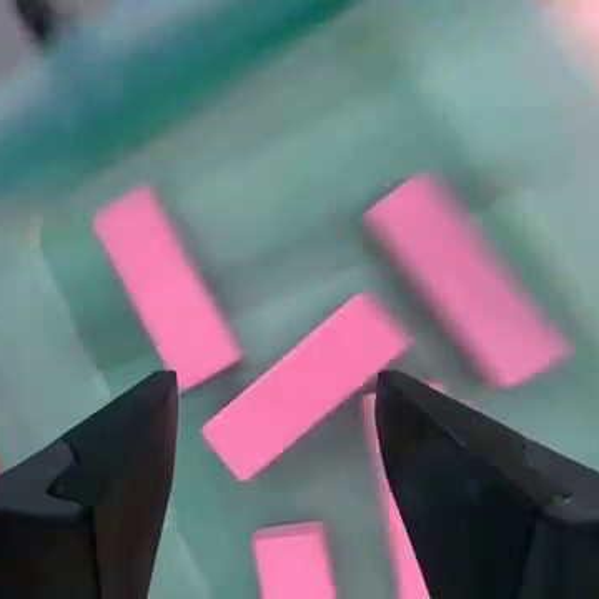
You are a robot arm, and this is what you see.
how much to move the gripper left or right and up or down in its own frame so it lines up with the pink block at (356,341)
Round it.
Shift 3 centimetres to the right and 2 centimetres down.
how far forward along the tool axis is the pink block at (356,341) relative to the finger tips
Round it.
The pink block at (356,341): 7 centimetres.
